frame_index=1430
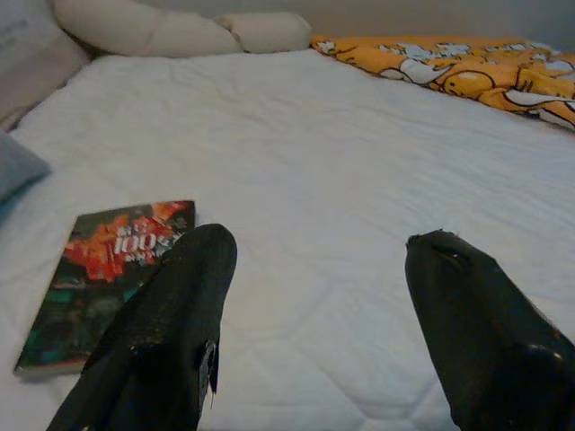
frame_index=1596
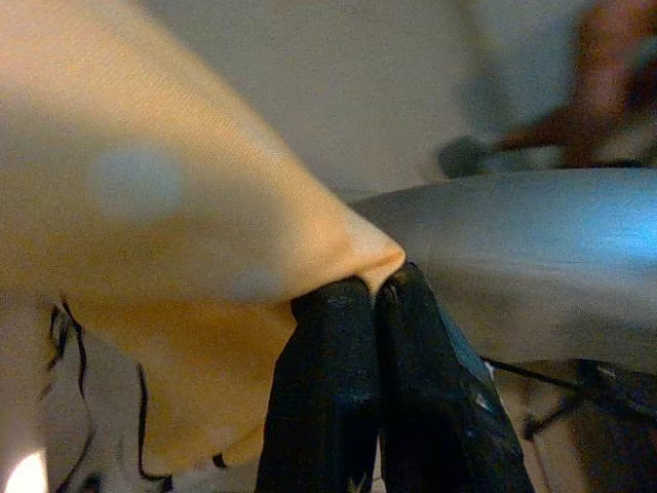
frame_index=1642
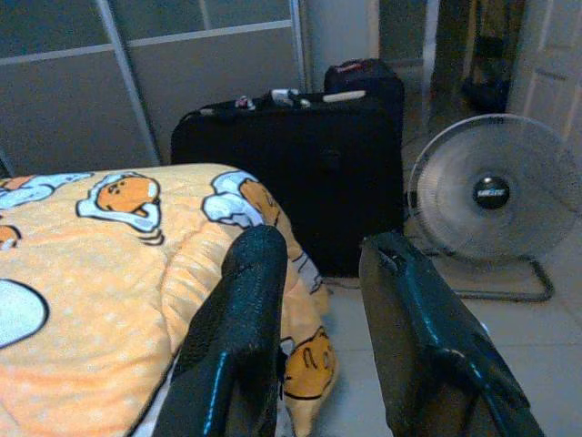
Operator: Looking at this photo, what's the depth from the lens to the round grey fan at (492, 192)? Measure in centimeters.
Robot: The range from the camera to the round grey fan at (492, 192) is 105.1 cm.
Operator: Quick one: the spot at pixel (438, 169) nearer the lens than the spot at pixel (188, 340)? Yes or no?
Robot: no
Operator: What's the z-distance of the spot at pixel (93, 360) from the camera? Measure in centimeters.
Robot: The z-distance from the camera to the spot at pixel (93, 360) is 35.3 cm.
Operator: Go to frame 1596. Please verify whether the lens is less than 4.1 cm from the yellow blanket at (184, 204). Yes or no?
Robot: no
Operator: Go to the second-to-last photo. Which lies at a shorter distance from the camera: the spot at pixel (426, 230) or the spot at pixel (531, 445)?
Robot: From the camera's viewpoint, the closer of the spot at pixel (426, 230) and the spot at pixel (531, 445) is the spot at pixel (426, 230).
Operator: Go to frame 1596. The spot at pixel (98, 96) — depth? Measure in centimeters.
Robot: From the lens, the spot at pixel (98, 96) is about 6.2 cm away.
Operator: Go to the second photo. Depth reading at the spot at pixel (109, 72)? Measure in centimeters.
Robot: The spot at pixel (109, 72) appears at a camera distance of 6.3 cm.
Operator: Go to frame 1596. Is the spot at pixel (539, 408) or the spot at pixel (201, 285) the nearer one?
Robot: When the spot at pixel (539, 408) and the spot at pixel (201, 285) are compared by distance to the camera, the closer is the spot at pixel (201, 285).
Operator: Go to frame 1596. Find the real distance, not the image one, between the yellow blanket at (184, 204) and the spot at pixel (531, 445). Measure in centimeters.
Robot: The straight-line distance between the yellow blanket at (184, 204) and the spot at pixel (531, 445) is 95.7 cm.
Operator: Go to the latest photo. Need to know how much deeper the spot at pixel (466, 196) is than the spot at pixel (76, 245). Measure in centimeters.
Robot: Seen from the camera, the spot at pixel (466, 196) lies further off than the spot at pixel (76, 245) by about 56.3 cm.
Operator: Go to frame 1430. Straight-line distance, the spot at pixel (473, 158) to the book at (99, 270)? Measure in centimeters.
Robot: The actual distance between the spot at pixel (473, 158) and the book at (99, 270) is close to 58.9 cm.
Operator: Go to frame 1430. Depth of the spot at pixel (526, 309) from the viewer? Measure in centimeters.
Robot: Looking through the camera, the spot at pixel (526, 309) is about 6.5 cm away.
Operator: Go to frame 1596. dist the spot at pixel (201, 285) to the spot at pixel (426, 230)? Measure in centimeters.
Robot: The distance of the spot at pixel (201, 285) from the spot at pixel (426, 230) is about 15.8 cm.
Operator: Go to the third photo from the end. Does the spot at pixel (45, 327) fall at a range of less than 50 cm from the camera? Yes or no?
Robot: yes
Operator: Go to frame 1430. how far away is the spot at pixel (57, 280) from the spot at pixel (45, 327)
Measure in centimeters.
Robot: The segment joining the spot at pixel (45, 327) and the spot at pixel (57, 280) has a length of 5.6 cm.
